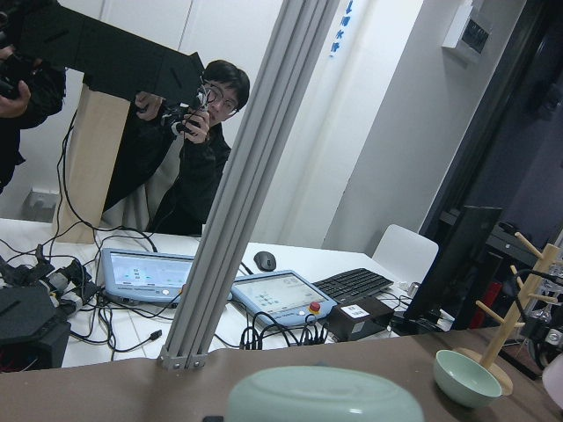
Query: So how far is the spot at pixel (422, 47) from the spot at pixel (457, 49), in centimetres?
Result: 24.6
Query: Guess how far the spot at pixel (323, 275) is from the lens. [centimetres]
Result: 146.3
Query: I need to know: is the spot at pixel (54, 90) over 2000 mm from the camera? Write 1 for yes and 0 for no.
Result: 0
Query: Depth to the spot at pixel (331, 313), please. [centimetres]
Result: 111.8
